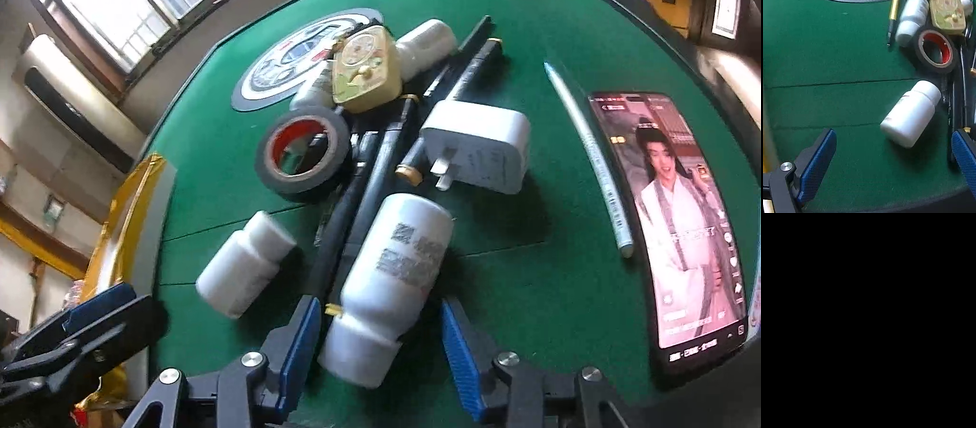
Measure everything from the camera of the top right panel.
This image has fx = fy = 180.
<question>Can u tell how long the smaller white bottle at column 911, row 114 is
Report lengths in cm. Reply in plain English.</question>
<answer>6.7 cm.</answer>
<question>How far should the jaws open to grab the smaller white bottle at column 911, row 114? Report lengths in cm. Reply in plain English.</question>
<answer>I'd say 3.5 cm.</answer>
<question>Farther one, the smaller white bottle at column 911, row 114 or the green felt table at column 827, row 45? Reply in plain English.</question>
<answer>My answer is the green felt table.</answer>
